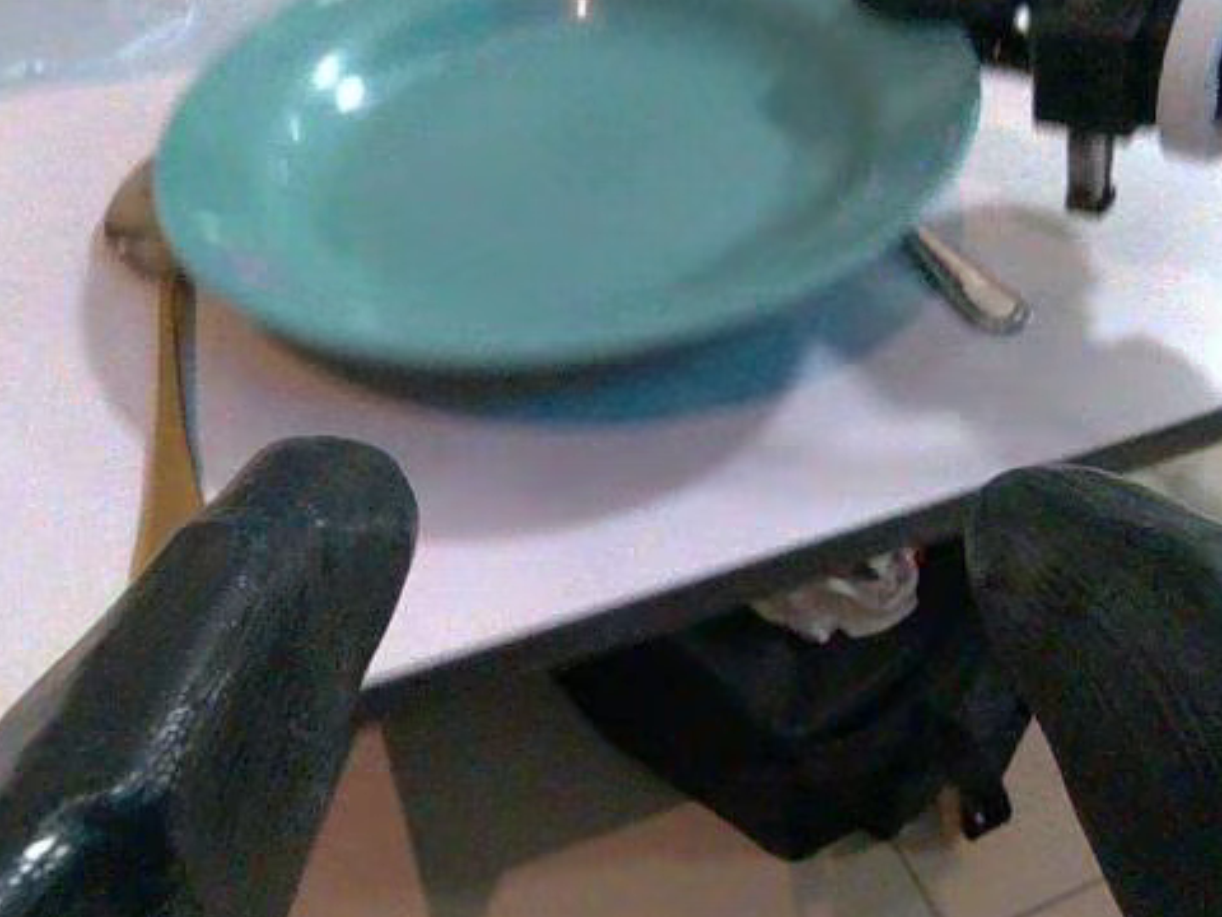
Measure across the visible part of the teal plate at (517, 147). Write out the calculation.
True size ≈ 21.2 cm
Endpoints: (160, 162), (971, 128)
Apparent size = sqrt((971 - 160)^2 + (162 - 128)^2) = 812 px
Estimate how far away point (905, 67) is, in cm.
29.5
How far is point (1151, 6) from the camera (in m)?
0.24
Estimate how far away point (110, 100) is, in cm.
38.0
